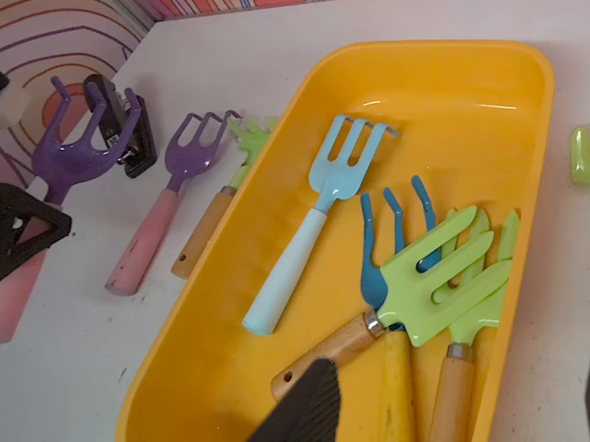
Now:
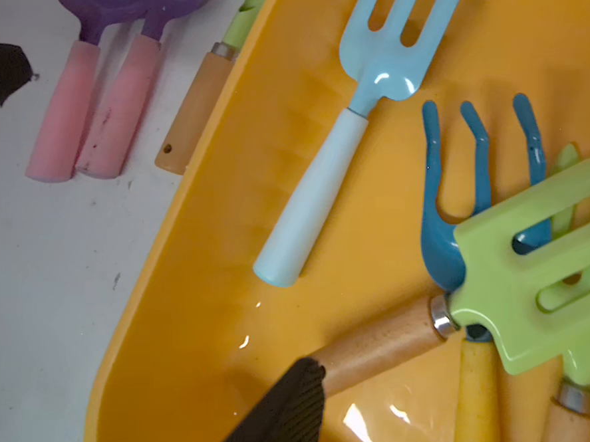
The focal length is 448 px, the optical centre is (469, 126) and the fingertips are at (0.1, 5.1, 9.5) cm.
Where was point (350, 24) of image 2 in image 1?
[316, 159]
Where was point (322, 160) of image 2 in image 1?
[294, 244]
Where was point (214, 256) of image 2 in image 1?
[216, 311]
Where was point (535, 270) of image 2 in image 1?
[431, 279]
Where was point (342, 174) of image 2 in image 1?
[309, 251]
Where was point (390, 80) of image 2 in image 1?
[341, 190]
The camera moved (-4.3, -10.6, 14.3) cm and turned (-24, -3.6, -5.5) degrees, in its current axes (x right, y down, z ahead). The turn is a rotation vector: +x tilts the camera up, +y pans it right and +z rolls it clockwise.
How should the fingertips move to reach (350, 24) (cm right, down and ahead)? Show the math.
Same point in image 1: (316, 159)
Lens distortion: small, but non-square pixels can throw off triangulation
Depth ≈ 27.5 cm
Right of the camera ≈ -7.3 cm
Down from the camera ≈ -5.9 cm
Offset = (right, down, depth) − fingertips = (-7.3, -5.9, 27.5) − (0.1, 5.1, 9.5) = (-7.4, -11.0, 18.0) cm
Between the fingers? no
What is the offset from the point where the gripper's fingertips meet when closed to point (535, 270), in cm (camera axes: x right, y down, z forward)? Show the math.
Same point in image 1: (431, 279)
Lens distortion: small
Without the rotation = (431, 279) rotated by (24, 3.6, 5.5) degrees = (456, 83)
Parallax in y = 83 − 270 = -187 px
Pixels from centre = 83 − 126 = -43 px
Depth = (focal length × move down − pixels from centre × move ahead) ÷ parallax = (448 × (-10.6) − (-43) × 14.3) ÷ (-187) = (-4748.8 − (-614.9)) ÷ (-187) = -4133.9 ÷ (-187) = 22.1 cm
Right of the camera ≈ 3.3 cm
Down from the camera ≈ 6.6 cm
Offset = (right, down, depth) − fingertips = (3.3, 6.6, 22.1) − (0.1, 5.1, 9.5) = (3.2, 1.5, 12.6) cm
Between the fingers? no
